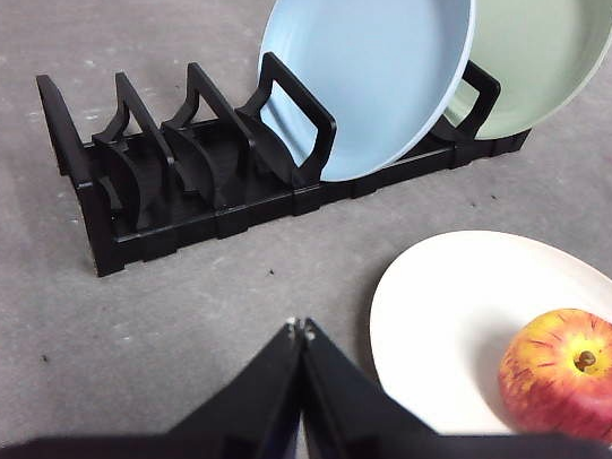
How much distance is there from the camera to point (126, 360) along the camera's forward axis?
0.30 m

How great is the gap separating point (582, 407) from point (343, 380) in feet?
0.71

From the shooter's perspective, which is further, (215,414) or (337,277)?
(337,277)

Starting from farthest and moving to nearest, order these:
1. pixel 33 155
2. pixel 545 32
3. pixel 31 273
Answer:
pixel 545 32
pixel 33 155
pixel 31 273

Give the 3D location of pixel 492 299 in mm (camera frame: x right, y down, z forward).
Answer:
(130, 49, 361)

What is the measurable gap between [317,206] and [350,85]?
0.328 ft

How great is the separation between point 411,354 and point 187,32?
17.73 inches

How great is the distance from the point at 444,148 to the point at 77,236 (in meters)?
0.31

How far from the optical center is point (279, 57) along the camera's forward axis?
44.7cm

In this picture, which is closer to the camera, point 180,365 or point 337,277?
point 180,365

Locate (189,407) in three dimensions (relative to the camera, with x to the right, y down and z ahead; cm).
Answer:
(-6.5, 9.9, 28.5)

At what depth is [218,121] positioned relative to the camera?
44.0cm

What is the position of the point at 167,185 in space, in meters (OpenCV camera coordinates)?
(-0.088, -0.028, 0.329)

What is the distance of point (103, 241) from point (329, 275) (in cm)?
15.3

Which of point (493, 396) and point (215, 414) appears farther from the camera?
point (493, 396)

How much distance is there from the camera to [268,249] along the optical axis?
375 millimetres

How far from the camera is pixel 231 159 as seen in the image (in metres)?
0.41

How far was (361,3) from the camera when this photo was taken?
0.41 m

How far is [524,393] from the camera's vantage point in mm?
277

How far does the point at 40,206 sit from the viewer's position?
371mm

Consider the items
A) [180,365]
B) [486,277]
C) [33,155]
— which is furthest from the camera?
[33,155]

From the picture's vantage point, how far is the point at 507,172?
48.2cm

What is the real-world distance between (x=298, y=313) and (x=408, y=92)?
176mm
